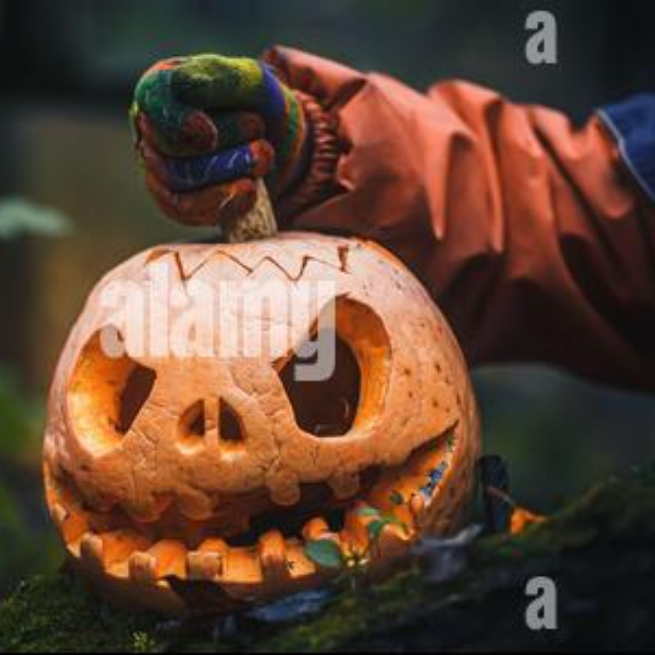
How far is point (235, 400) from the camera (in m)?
1.192
